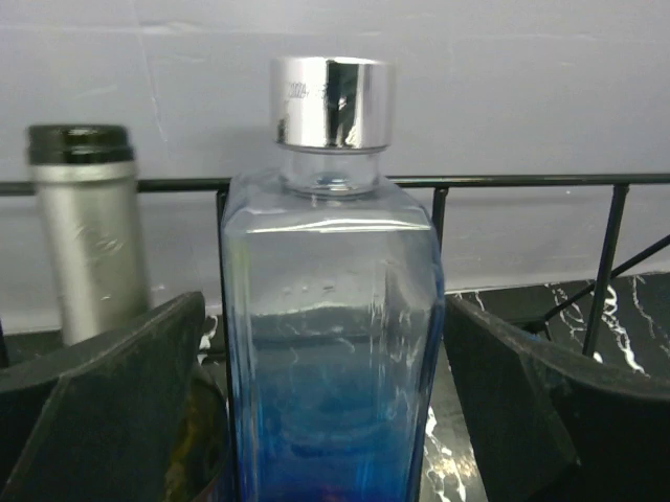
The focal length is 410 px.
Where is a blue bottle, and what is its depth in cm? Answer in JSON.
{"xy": [333, 269], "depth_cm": 10.3}
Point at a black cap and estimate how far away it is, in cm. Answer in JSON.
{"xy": [57, 143], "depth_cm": 11.0}
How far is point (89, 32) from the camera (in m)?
0.14
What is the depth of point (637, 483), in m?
0.06
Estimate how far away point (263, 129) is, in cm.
19.1
